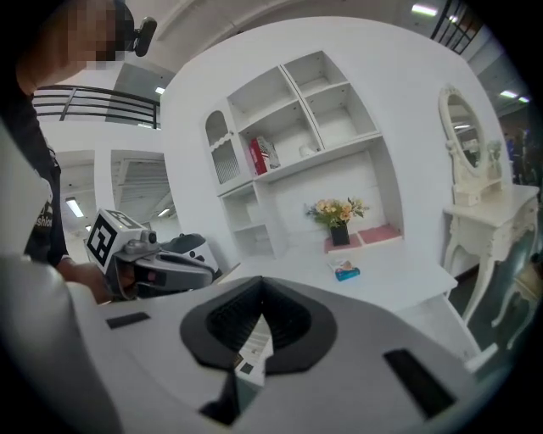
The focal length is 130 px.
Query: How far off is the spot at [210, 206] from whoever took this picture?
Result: ~1221 mm
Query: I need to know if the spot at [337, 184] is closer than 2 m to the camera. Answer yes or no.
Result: Yes
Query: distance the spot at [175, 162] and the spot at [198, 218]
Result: ~831 mm
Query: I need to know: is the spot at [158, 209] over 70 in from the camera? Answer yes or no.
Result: Yes
